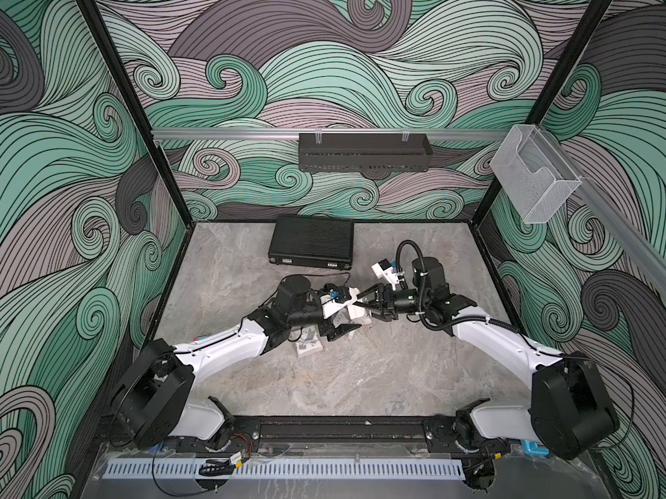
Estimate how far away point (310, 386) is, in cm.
82.9
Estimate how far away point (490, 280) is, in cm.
105.8
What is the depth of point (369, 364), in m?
0.868
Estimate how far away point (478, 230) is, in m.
1.273
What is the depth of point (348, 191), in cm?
117.6
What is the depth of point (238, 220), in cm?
128.4
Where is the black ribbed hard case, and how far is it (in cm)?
(336, 235), 115.0 cm
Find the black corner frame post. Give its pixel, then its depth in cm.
(185, 218), 123.7 cm
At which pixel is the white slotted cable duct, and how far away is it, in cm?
(279, 469), 70.8 cm
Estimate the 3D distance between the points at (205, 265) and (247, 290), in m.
0.204
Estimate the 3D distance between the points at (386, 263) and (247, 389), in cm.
51.0
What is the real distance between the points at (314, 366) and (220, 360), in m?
0.417
